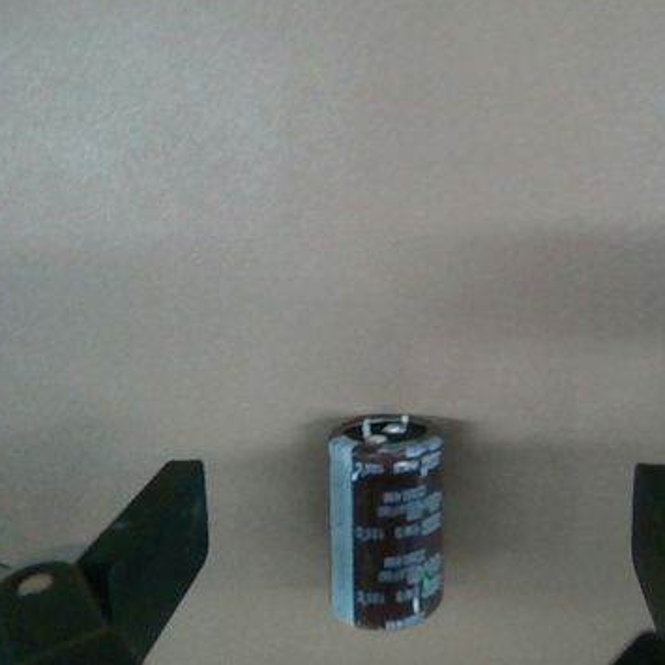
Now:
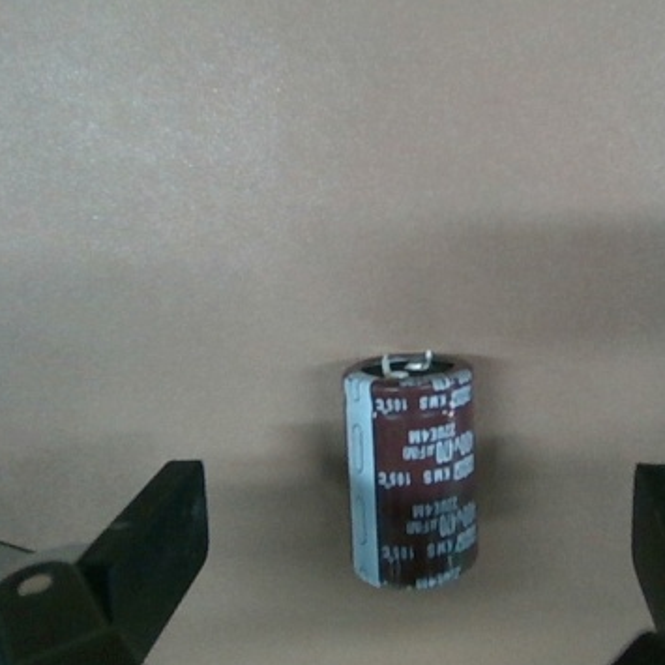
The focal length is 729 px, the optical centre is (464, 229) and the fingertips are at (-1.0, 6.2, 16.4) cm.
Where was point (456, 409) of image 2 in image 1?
[426, 472]
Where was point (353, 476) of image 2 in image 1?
[334, 528]
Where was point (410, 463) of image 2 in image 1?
[383, 520]
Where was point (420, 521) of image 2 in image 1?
[391, 571]
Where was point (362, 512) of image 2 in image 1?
[341, 560]
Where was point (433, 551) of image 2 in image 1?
[401, 597]
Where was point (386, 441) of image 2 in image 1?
[363, 500]
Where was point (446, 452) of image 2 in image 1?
[416, 511]
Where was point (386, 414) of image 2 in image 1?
[365, 477]
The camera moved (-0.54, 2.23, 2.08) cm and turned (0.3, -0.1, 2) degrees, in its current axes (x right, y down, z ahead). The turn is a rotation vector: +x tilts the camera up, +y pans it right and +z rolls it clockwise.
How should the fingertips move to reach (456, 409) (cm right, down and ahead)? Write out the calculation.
In image 1: (426, 472)
Lens distortion: small
Corrected for the turn = (426, 472) rotated by (-0.3, 0.1, -2) degrees = (436, 477)
Disparity in y = 477 − 409 = 68 px
Pixels from centre = 477 − 229 = 248 px
Depth = (focal length × move down − pixels from centre × move ahead) / disparity = (729 × 2.23 − 248 × 2.08) / 68 = (1625.67 − 515.84) / 68 = 1109.83 / 68 = 16.3 cm
Right of the camera = (x − centre x) × depth / focal length = (456 − 464) × 16.3 / 729 = -0.2 cm
Down from the camera = (y − centre y) × depth / focal length = (409 − 229) × 16.3 / 729 = 4.0 cm
Offset = (right, down, depth) − fingertips = (-0.2, 4.0, 16.3) − (-1.0, 6.2, 16.4) = (0.8, -2.2, -0.1) cm
Between the fingers? no
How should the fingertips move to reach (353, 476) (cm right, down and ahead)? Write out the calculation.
In image 1: (334, 528)
Lens distortion: small
Corrected for the turn = (334, 528) rotated by (-0.3, 0.1, -2) degrees = (346, 537)
Disparity in y = 537 − 476 = 61 px
Pixels from centre = 537 − 229 = 308 px
Depth = (focal length × move down − pixels from centre × move ahead) / disparity = (729 × 2.23 − 308 × 2.08) / 61 = (1625.67 − 640.64) / 61 = 985.03 / 61 = 16.1 cm
Right of the camera = (x − centre x) × depth / focal length = (353 − 464) × 16.1 / 729 = -2.5 cm
Down from the camera = (y − centre y) × depth / focal length = (476 − 229) × 16.1 / 729 = 5.5 cm
Offset = (right, down, depth) − fingertips = (-2.5, 5.5, 16.1) − (-1.0, 6.2, 16.4) = (-1.5, -0.7, -0.3) cm
Between the fingers? yes
